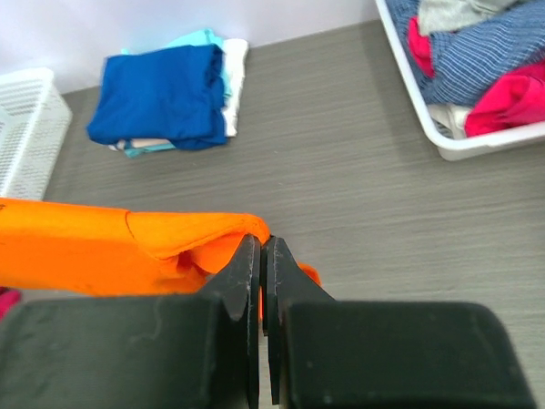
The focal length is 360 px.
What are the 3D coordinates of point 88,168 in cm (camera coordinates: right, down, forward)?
(-37.6, -7.3, 72.4)

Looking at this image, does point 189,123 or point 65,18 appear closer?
point 189,123

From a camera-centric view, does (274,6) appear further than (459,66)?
Yes

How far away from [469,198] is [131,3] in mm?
659

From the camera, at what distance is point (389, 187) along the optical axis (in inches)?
21.01

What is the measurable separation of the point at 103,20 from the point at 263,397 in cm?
77.7

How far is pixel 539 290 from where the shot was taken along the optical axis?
0.429 m

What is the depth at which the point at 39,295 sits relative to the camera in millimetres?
632

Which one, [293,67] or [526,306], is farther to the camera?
[293,67]

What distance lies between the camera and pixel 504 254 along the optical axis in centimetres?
45.5

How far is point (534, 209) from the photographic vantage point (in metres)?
0.466

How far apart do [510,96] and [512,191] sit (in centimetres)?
14.4

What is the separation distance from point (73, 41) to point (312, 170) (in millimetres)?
563

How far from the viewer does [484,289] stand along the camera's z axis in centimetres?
44.6

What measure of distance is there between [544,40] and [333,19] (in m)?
0.385

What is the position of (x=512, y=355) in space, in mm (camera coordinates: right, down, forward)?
(22, 14, 32)

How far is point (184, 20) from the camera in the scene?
0.676m

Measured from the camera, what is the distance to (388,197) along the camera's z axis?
529 mm

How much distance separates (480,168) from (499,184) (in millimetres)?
33

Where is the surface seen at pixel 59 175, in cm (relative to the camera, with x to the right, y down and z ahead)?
(-44.6, -6.1, 74.0)

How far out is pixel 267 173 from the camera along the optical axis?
60.3 centimetres

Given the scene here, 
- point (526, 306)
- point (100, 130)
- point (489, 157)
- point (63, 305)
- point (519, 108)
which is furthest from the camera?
point (100, 130)

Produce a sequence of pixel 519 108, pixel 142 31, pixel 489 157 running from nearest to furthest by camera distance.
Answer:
pixel 519 108
pixel 489 157
pixel 142 31
